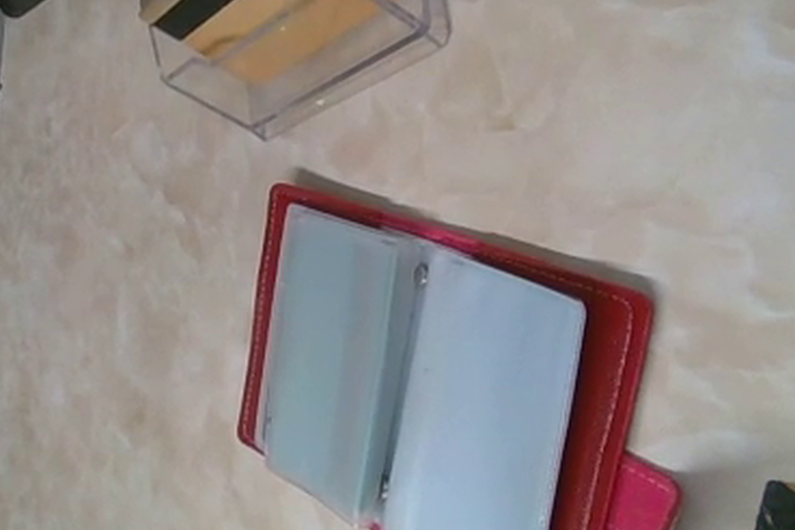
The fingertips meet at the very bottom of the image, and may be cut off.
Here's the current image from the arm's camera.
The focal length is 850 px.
Depth-wise, along the approach, the red cover near [615, 496] lies in front of the fingers by 9.0 centimetres.
The left/right gap between the gripper fingers and the red cover near [615, 496] measures 6.8 centimetres to the right.
